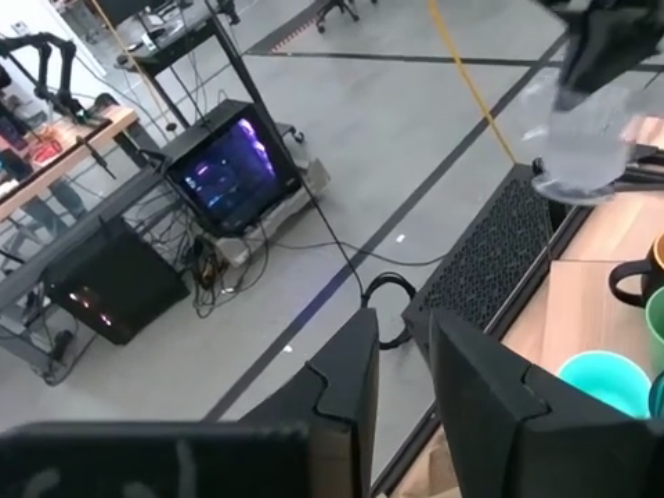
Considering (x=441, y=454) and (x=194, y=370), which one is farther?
(x=194, y=370)

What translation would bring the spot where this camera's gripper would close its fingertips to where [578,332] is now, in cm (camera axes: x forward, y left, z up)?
(44.9, -30.4, -8.9)

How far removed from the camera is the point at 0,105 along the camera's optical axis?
2.568m

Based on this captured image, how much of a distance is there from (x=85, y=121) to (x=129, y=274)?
2.785 feet

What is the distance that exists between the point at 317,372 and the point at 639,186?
2.735ft

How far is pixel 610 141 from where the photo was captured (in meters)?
0.346

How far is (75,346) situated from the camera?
104.61 inches

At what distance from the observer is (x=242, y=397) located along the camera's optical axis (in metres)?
1.900

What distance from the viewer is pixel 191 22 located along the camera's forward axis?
257.7 centimetres

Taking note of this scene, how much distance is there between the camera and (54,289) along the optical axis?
2179 millimetres

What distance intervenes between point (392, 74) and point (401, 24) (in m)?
1.001

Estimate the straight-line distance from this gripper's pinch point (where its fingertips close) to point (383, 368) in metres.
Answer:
1.644

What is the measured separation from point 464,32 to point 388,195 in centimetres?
196.9

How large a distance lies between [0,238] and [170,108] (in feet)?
3.890

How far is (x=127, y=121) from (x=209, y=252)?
787 millimetres

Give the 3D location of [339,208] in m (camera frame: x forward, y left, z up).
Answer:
(2.592, -0.049, 0.235)

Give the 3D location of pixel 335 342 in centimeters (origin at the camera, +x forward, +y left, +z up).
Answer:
(8.5, -0.1, -1.8)

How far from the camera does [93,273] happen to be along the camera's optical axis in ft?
7.391

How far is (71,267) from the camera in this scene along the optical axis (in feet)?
7.230

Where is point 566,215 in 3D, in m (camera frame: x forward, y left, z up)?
(0.744, -0.406, 0.059)

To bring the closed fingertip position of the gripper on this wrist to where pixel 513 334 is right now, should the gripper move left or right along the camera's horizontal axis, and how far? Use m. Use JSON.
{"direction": "right", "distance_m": 0.249}

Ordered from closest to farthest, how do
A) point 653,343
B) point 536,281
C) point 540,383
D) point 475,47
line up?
1. point 540,383
2. point 653,343
3. point 536,281
4. point 475,47

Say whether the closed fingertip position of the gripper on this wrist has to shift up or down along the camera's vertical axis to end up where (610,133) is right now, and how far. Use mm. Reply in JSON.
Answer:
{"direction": "up", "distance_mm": 114}

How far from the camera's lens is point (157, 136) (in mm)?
2472

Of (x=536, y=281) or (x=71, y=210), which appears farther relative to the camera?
(x=71, y=210)

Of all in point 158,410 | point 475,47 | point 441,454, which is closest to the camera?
point 441,454

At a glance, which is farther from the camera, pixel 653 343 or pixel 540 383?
pixel 653 343
